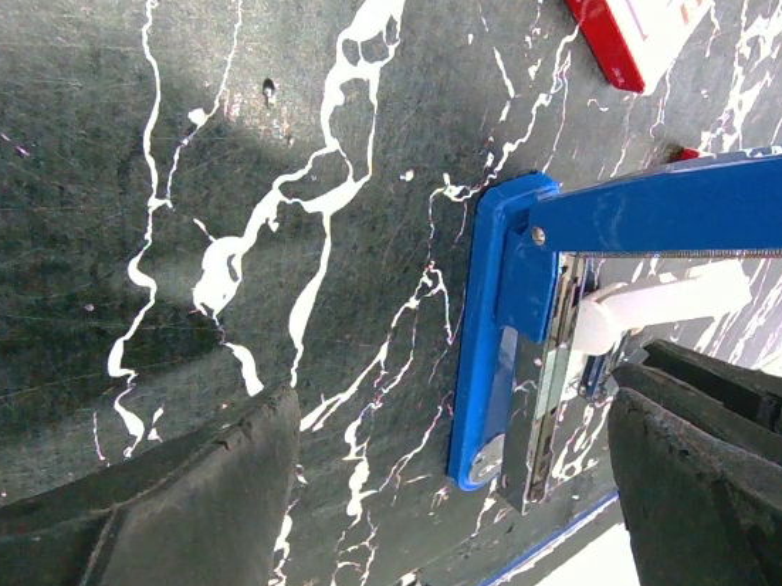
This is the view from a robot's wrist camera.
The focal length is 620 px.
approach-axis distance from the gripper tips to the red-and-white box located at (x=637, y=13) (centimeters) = 10.2
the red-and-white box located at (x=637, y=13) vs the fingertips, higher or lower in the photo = higher
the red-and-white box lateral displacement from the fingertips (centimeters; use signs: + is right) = +5.4
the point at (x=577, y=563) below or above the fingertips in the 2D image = below
